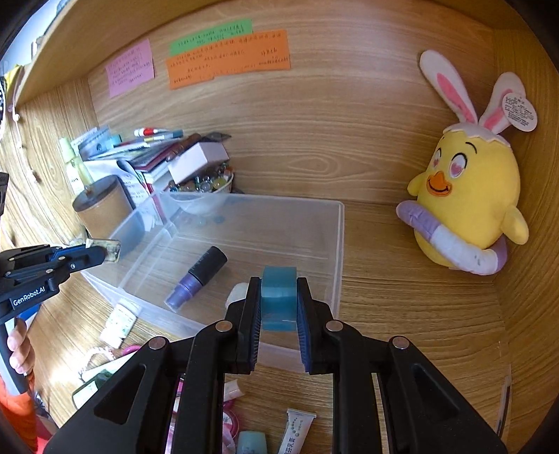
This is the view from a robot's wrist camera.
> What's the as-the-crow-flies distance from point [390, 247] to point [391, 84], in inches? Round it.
Around 9 in, point to point.
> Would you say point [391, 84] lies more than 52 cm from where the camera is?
no
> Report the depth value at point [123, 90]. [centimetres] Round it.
It's roughly 29 cm from the lens.
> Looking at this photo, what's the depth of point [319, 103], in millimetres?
I'd estimate 266 mm.
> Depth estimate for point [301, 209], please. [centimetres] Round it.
It's about 24 cm away.
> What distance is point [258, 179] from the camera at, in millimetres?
It's 365 mm away.
